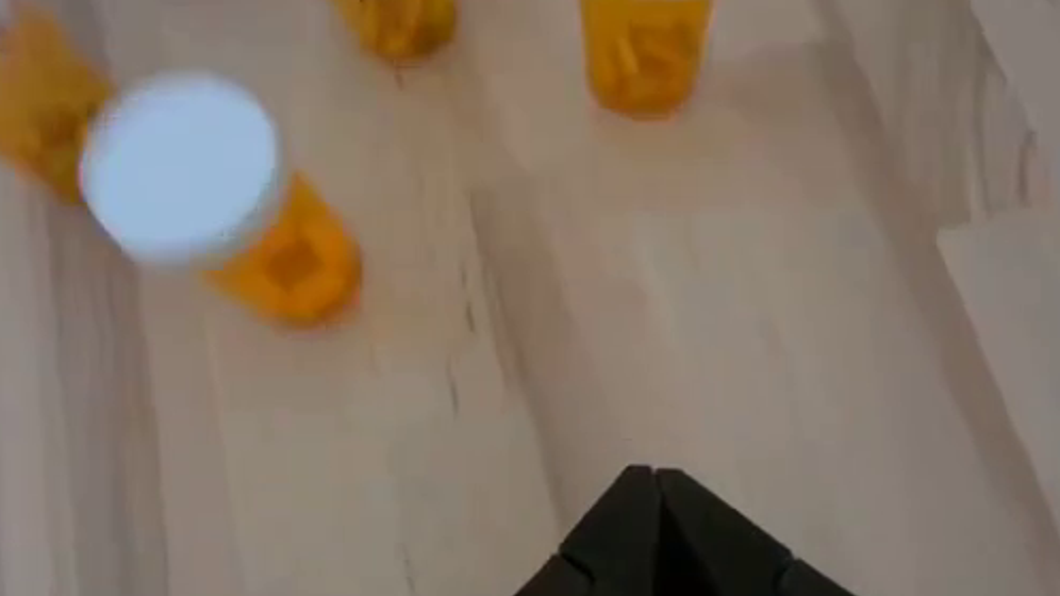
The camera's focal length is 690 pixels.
Suppose someone pokes the small whitish medicine bottle at (203, 203) so it slides right in the picture; does it go away from the centre or toward the centre of the frame? Toward the centre.
To set a sponge in the opposite half of the image from the small whitish medicine bottle at (203, 203), should the robot put it in the left or right half? Right.
Turn this picture through a full turn: is the white cap at (179, 169) then on the right or left of it? Left.
